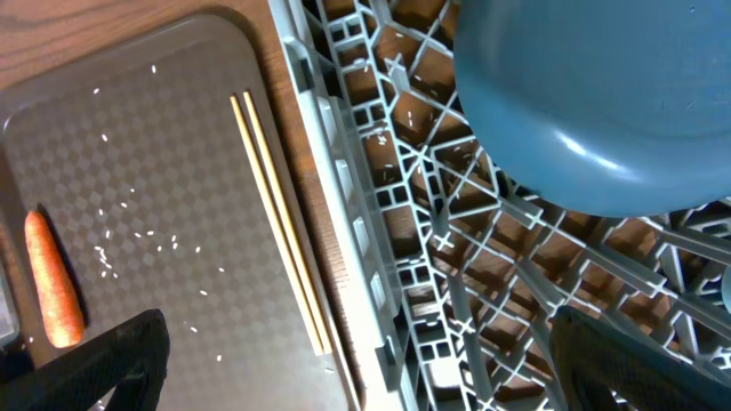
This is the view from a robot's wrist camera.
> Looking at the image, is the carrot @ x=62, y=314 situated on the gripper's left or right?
left
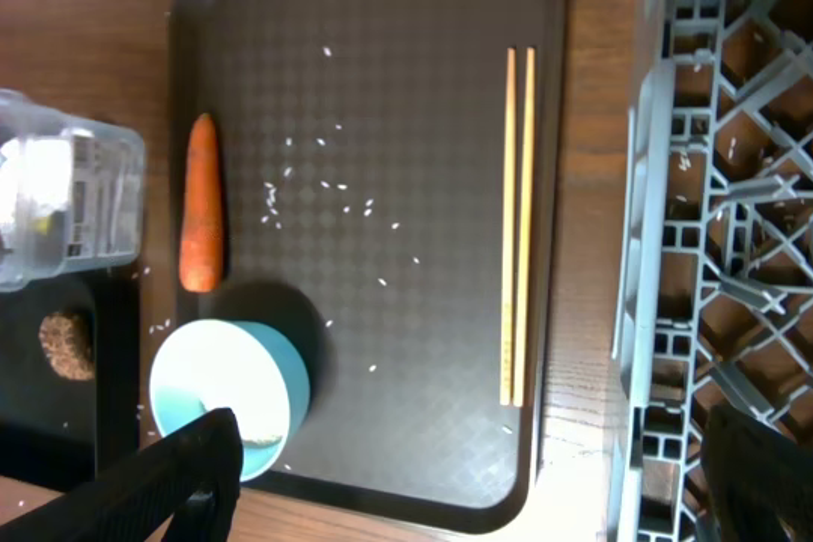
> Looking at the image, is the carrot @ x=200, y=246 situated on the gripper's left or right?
left
